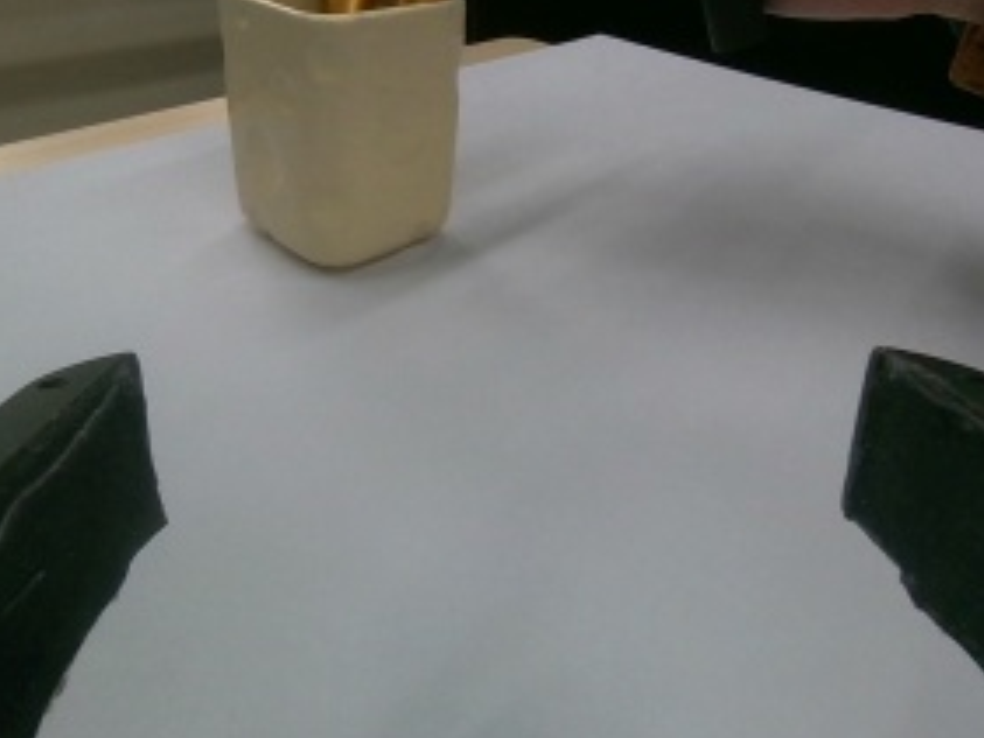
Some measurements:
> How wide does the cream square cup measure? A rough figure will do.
10 cm
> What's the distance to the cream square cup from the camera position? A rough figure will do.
28 cm
